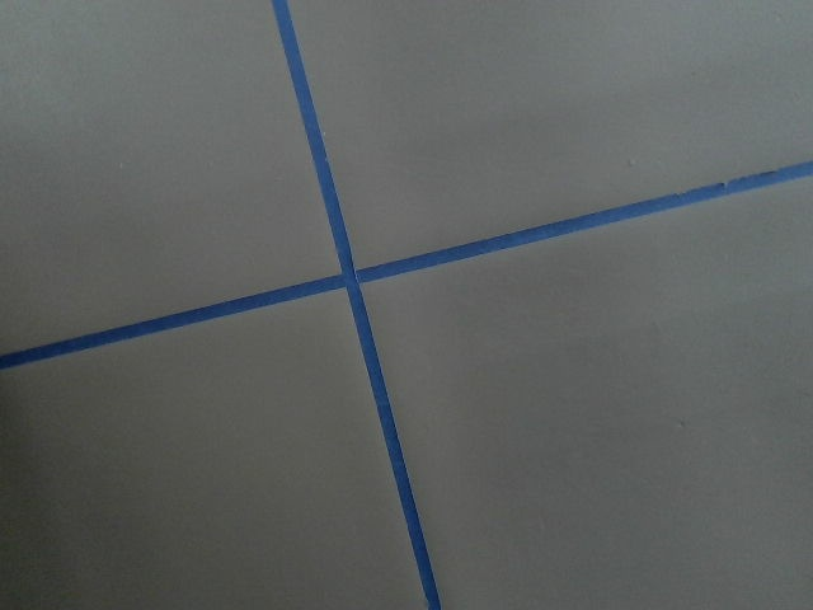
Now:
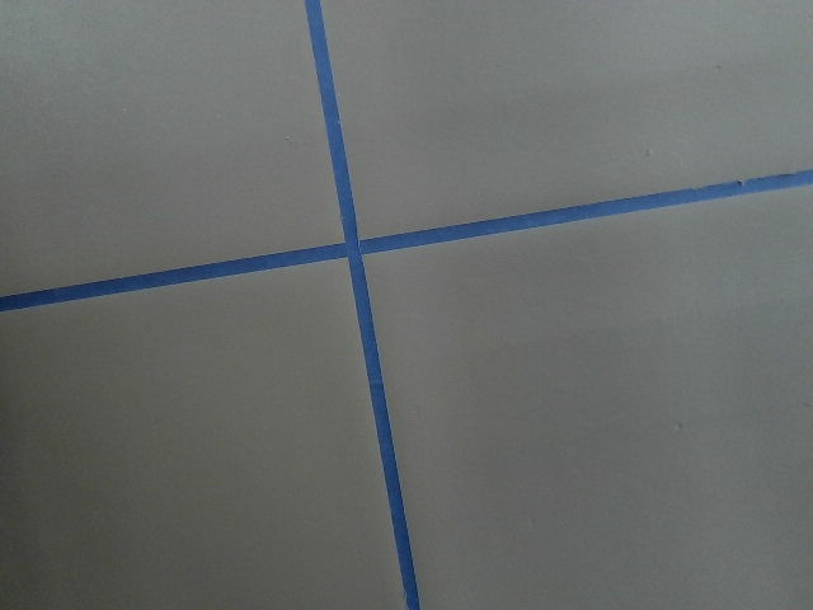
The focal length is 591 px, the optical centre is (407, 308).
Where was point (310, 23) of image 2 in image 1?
[291, 66]
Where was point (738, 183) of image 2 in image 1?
[721, 185]
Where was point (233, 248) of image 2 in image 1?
[235, 288]
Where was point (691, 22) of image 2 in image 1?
[663, 30]
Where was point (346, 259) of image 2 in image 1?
[344, 290]
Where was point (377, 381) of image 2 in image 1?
[384, 404]
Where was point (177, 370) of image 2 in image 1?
[193, 407]
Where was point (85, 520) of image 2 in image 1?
[120, 554]
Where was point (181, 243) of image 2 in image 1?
[186, 287]
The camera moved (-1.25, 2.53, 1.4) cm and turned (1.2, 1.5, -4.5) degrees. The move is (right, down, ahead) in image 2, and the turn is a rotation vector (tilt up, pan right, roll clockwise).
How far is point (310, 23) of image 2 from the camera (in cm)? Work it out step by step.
In image 1: (291, 66)
Lens distortion: small
Corrected for the turn = (291, 66) rotated by (-1.2, -1.5, 4.5) degrees = (295, 70)
Shift in y = 70 - 23 = 47 px
Pixels from centre = 70 - 308 = -238 px
Depth = (focal length * move down - pixels from centre * move ahead) / shift = (591 * 2.53 - (-238) * 1.4) / 47 = (1495.23 - (-333.2)) / 47 = 1828.43 / 47 = 38.9 cm
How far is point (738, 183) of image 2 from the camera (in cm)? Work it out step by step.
In image 1: (721, 185)
Lens distortion: small
Corrected for the turn = (721, 185) rotated by (-1.2, -1.5, 4.5) degrees = (708, 223)
Shift in y = 223 - 183 = 40 px
Pixels from centre = 223 - 308 = -85 px
Depth = (focal length * move down - pixels from centre * move ahead) / shift = (591 * 2.53 - (-85) * 1.4) / 40 = (1495.23 - (-119)) / 40 = 1614.23 / 40 = 40.4 cm
